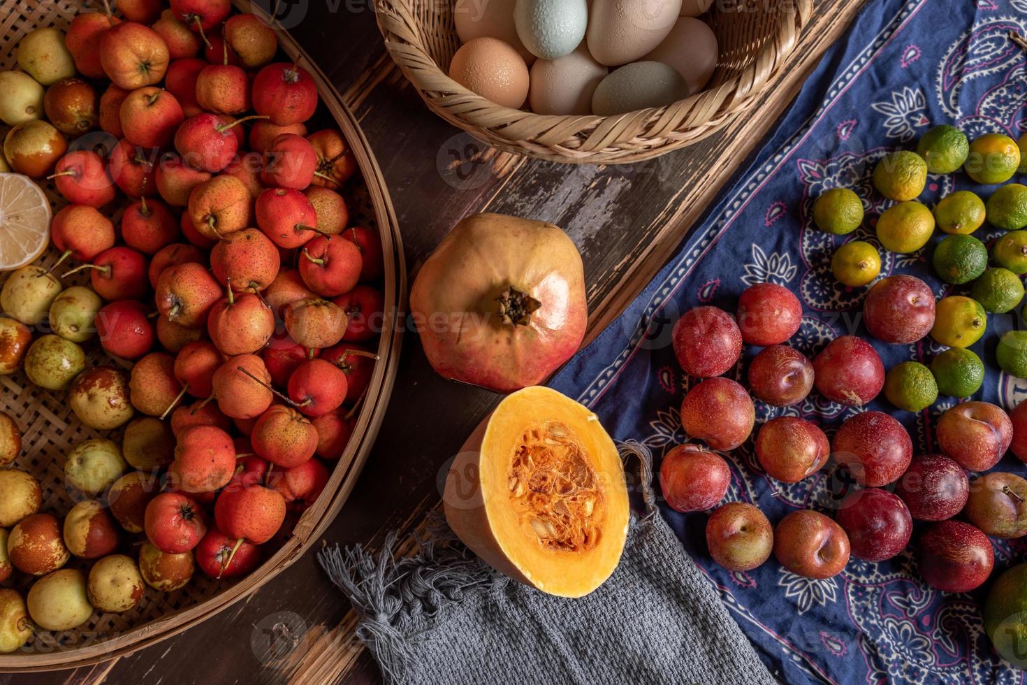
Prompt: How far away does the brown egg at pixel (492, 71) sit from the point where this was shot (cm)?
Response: 47.7 cm

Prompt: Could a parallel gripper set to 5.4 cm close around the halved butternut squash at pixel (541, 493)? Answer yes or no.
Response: no

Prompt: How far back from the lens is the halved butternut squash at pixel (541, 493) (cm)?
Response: 49.1 cm

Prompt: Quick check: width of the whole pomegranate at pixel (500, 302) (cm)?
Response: 9.7 cm

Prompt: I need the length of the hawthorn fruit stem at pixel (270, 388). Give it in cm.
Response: 4.0 cm

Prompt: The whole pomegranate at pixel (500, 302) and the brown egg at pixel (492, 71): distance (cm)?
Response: 12.6 cm

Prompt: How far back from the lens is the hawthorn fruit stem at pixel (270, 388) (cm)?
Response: 46.8 cm

